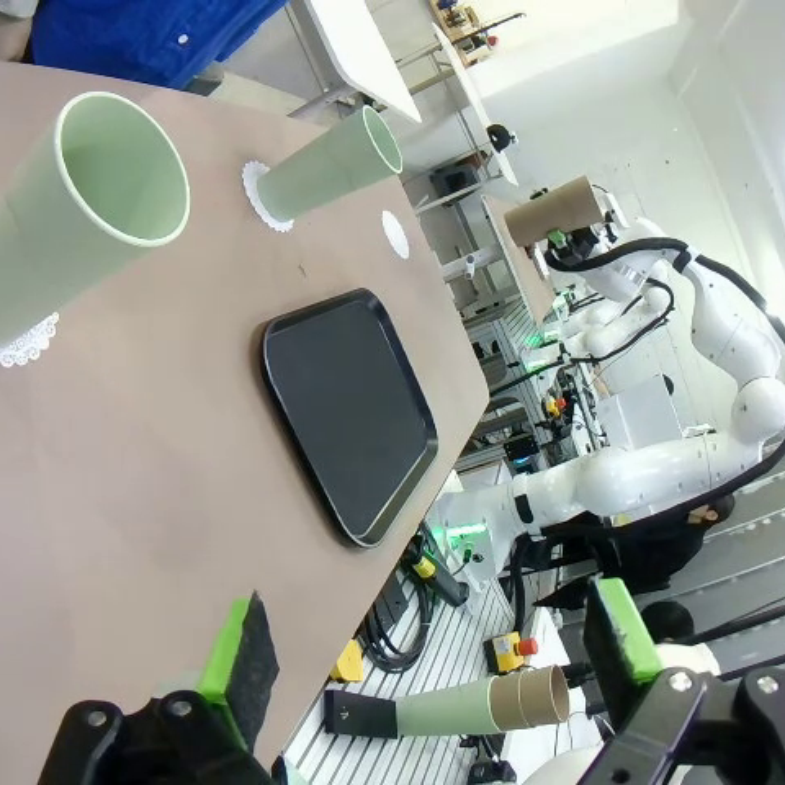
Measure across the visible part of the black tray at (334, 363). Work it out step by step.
True size ≈ 25.9 cm
Edge pixels: (308, 307), (398, 511)
Size in the image = sqrt((398 - 308)^2 + (511 - 307)^2) = 223 px
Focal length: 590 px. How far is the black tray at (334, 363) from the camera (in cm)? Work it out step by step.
Depth = focal length * true size / size in the image = 590 * 25.9 / 223 = 68.5 cm
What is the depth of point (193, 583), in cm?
38.8
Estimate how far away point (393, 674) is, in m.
0.827
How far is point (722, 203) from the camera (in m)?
4.337
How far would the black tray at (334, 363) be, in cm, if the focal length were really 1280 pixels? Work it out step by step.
Depth = focal length * true size / size in the image = 1280 * 25.9 / 223 = 148.7 cm
